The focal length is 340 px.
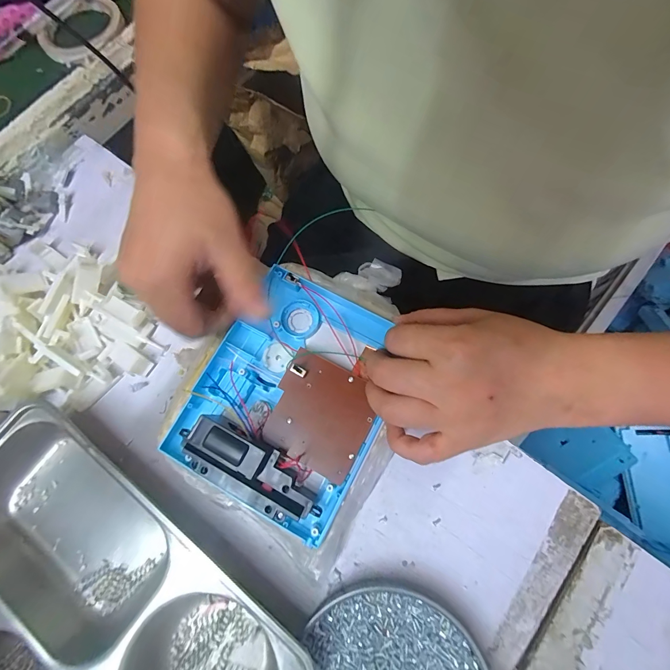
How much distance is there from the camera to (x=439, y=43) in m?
0.17

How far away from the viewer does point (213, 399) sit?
257mm

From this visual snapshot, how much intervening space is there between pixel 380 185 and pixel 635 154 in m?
0.14

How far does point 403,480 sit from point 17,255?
41.6 centimetres

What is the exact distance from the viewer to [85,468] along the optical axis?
279 mm

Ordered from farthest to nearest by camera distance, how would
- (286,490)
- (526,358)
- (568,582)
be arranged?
(568,582) → (286,490) → (526,358)

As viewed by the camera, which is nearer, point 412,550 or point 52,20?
point 412,550

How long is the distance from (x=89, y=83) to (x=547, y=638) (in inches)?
25.64

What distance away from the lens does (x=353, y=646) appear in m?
0.24

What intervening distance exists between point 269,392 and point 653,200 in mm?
255

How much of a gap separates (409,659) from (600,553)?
15.6 centimetres

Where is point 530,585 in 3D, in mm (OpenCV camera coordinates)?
(144, 184, 252)

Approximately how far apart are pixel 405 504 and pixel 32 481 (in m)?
0.30

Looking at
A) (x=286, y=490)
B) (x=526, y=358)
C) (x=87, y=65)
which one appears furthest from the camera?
(x=87, y=65)

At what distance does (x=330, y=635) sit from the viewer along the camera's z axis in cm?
23.6

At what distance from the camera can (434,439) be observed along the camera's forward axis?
21.3cm

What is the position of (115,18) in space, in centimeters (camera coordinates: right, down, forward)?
(-25.5, -36.7, 39.7)

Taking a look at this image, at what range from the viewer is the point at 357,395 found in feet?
0.83

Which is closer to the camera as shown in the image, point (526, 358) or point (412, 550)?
point (526, 358)

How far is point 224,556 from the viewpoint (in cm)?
26.1

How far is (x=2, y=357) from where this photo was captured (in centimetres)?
28.1

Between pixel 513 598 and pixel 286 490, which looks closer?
pixel 286 490

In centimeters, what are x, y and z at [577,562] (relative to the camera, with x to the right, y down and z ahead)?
(17.8, 16.7, 25.2)
